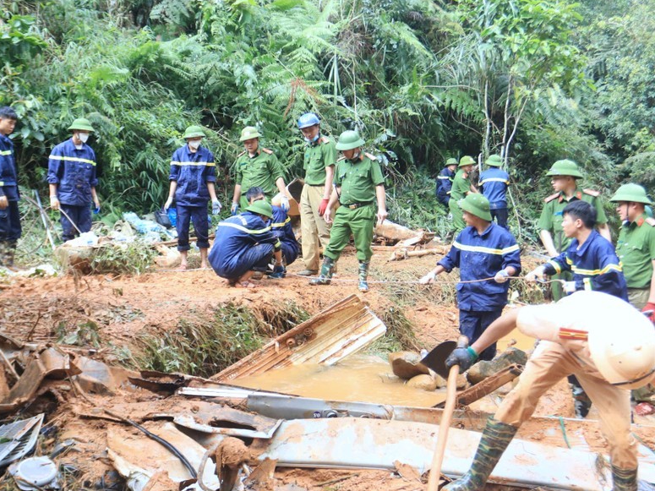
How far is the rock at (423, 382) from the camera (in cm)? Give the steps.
Endpoints: (405, 382), (436, 382)
Real span ≈ 30.4 cm
Apparent span = 436 - 405 = 31 px
Focal length ≈ 640 px
Depth = focal length * real span / apparent span = 640 * 30.4 / 31 = 627.6 cm
